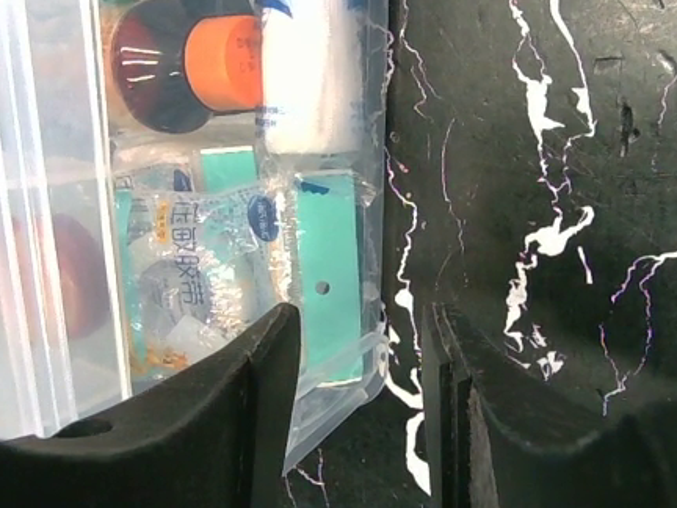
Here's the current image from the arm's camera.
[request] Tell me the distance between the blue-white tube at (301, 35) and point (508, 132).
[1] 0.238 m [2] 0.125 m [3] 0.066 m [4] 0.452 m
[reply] [3]
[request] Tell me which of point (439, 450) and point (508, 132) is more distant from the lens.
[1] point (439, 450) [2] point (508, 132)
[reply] [2]
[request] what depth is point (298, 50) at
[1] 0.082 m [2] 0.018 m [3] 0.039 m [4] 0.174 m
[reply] [4]
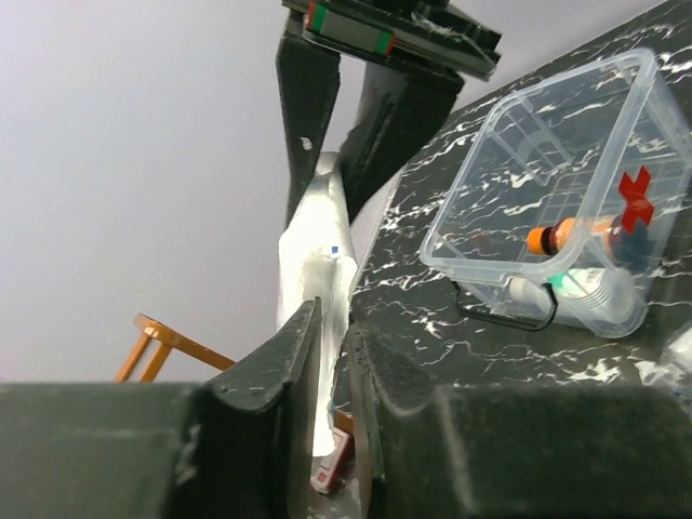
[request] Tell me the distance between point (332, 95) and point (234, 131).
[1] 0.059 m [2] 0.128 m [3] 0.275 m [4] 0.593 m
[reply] [4]
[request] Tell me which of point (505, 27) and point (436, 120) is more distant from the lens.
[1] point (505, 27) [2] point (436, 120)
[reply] [1]
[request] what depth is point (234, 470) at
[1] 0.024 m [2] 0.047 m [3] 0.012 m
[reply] [2]
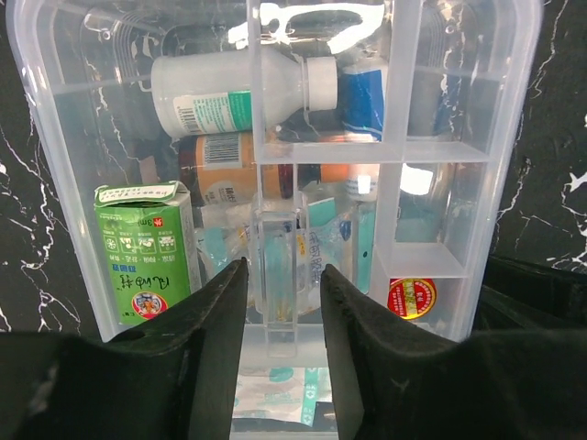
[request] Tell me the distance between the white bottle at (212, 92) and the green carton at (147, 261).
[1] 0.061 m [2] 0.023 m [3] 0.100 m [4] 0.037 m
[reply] [3]
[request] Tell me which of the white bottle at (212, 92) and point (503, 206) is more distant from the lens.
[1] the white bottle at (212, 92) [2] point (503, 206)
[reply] [2]
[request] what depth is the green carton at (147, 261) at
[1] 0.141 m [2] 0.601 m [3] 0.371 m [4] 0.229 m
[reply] [1]
